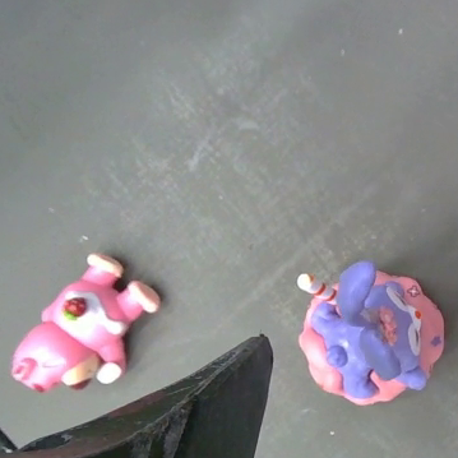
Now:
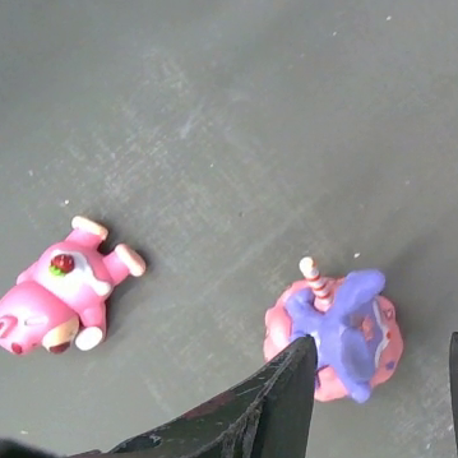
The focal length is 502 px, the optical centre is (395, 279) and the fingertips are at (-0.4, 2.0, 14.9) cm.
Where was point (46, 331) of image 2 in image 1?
[65, 370]
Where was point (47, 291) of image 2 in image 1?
[64, 332]
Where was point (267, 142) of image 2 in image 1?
[275, 171]
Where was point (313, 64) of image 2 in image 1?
[321, 87]
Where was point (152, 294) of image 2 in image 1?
[168, 328]
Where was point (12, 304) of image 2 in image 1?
[31, 347]
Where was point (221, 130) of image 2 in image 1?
[229, 161]
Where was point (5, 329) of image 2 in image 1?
[25, 371]
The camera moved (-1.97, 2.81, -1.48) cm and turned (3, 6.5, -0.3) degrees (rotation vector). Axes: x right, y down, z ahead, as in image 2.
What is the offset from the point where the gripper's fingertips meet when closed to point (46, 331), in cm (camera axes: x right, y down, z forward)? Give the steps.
Same point in image 1: (65, 370)
Lens distortion: small
Corrected for the turn = (65, 370) rotated by (-3, -6.5, 0.3) degrees = (-29, 405)
Parallax in x = -29 - 46 = -75 px
Pixels from centre = -29 - 395 = -424 px
Depth = (focal length · move right - pixels from centre · move ahead) / parallax = (502 · (-1.97) - (-424) · (-1.48)) / (-75) = (-988.94 - 627.52) / (-75) = -1616.46 / (-75) = 21.6 cm
Right of the camera ≈ -15.2 cm
Down from the camera ≈ 2.2 cm
Offset = (right, down, depth) - fingertips = (-15.2, 2.2, 21.6) - (-0.4, 2.0, 14.9) = (-14.8, 0.2, 6.7) cm
Is that point where the fingertips would close? no
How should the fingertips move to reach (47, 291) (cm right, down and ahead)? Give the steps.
Same point in image 1: (64, 332)
Lens distortion: small
Corrected for the turn = (64, 332) rotated by (-3, -6.5, 0.3) degrees = (-28, 363)
Parallax in x = -28 - 47 = -75 px
Pixels from centre = -28 - 395 = -423 px
Depth = (focal length · move right - pixels from centre · move ahead) / parallax = (502 · (-1.97) - (-423) · (-1.48)) / (-75) = (-988.94 - 626.04) / (-75) = -1614.98 / (-75) = 21.5 cm
Right of the camera ≈ -15.1 cm
Down from the camera ≈ 0.5 cm
Offset = (right, down, depth) - fingertips = (-15.1, 0.5, 21.5) - (-0.4, 2.0, 14.9) = (-14.7, -1.5, 6.6) cm
Is that point where the fingertips would close? no
